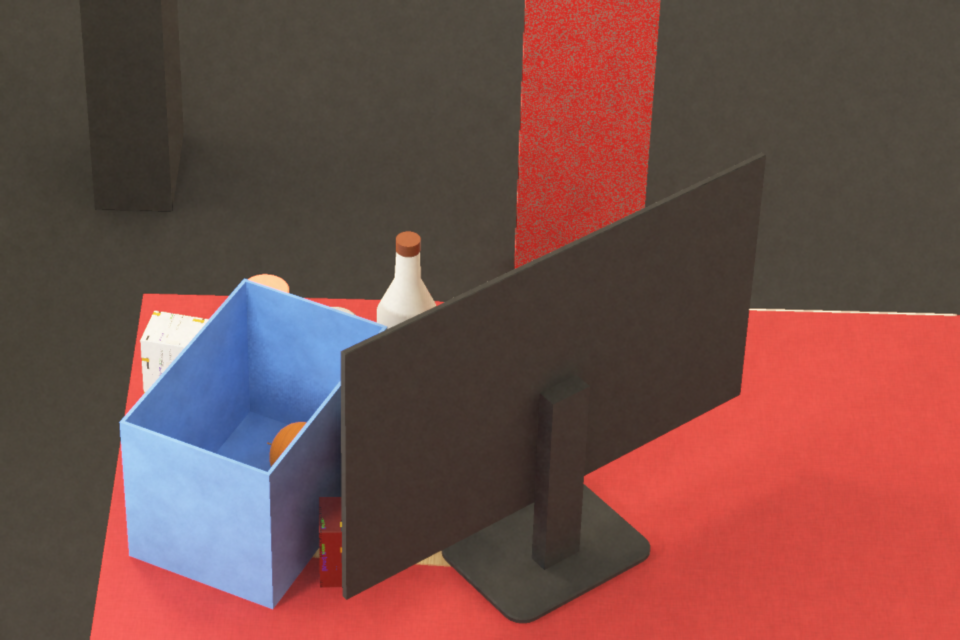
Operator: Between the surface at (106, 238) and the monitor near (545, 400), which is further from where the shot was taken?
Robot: The surface at (106, 238) is farther.
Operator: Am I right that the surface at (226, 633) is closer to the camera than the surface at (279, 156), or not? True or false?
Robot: true
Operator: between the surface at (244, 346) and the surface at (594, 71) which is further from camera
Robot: The surface at (594, 71), it's more distant.
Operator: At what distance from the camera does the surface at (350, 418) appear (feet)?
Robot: It's about 10.8 ft away.
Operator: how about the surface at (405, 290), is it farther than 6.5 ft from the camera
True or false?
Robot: true
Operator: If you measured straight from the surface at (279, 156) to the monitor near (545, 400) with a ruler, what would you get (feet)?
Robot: approx 7.7 ft
